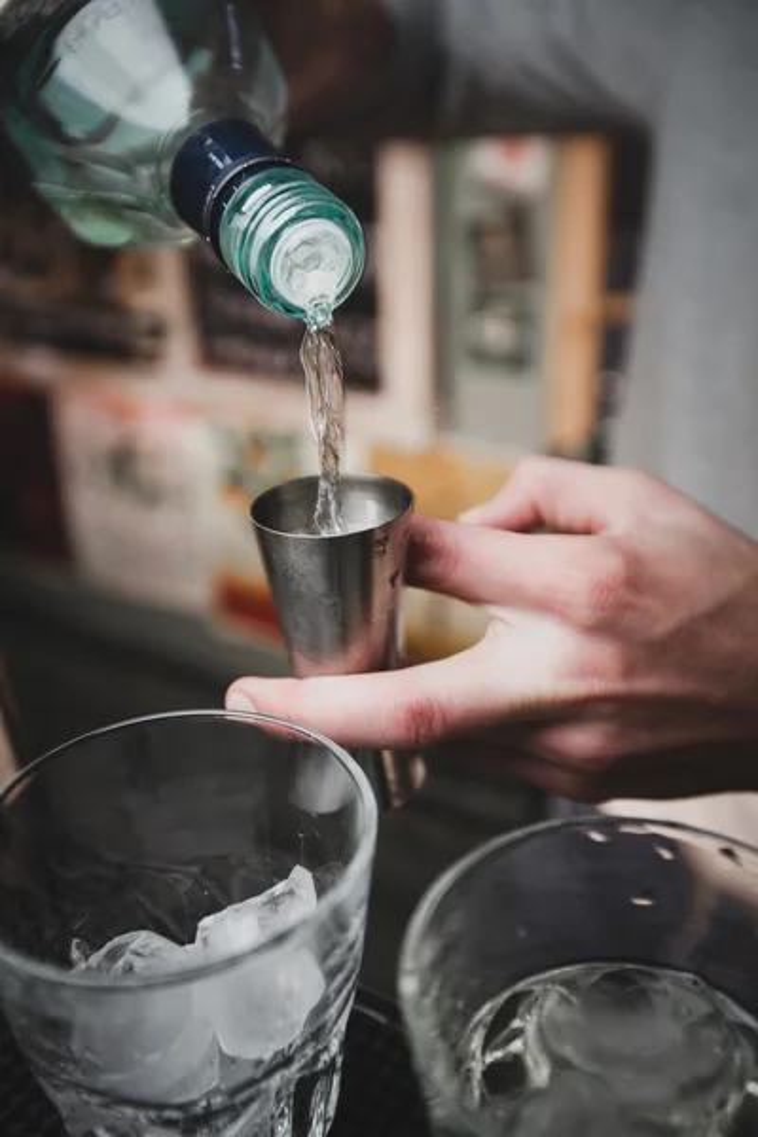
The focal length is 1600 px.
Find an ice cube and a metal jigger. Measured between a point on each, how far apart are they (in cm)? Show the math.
Ice cube: at (641, 1043), depth ~ 34.7 cm
Metal jigger: at (342, 592), depth ~ 36.3 cm
Gap in the image plane ~ 11.7 cm
Depth gap = 36.3 - 34.7 = 1.6 cm
Total distance = sqrt(gap in the image plane**2 + depth gap**2) = sqrt(11.7**2 + 1.6**2) = 11.8 cm
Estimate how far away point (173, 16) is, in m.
0.442
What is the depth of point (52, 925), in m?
0.352
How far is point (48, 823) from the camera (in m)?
0.353
